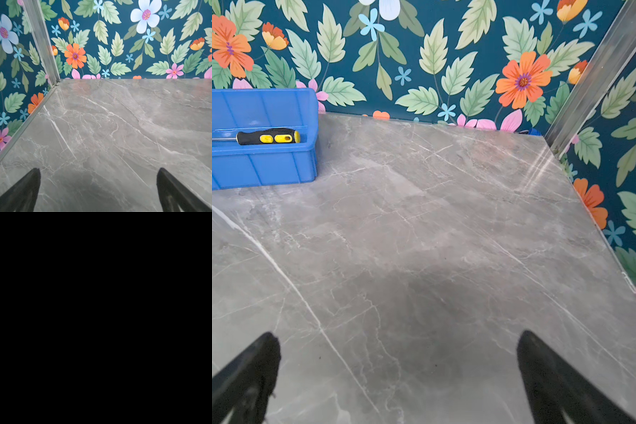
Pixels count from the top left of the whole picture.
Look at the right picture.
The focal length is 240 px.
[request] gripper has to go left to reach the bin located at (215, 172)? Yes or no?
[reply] yes
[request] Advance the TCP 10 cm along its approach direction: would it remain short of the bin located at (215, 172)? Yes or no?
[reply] yes
